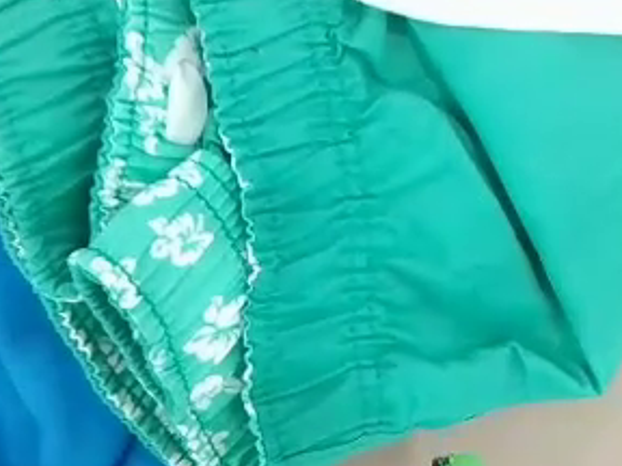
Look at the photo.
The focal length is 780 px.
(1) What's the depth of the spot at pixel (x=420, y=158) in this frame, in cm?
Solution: About 20.0 cm
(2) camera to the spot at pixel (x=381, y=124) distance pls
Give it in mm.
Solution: About 197 mm
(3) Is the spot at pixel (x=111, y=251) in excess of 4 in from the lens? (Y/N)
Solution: Y
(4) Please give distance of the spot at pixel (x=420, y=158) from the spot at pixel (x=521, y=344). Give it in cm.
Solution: About 6.1 cm
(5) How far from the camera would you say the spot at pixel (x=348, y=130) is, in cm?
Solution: About 19.3 cm
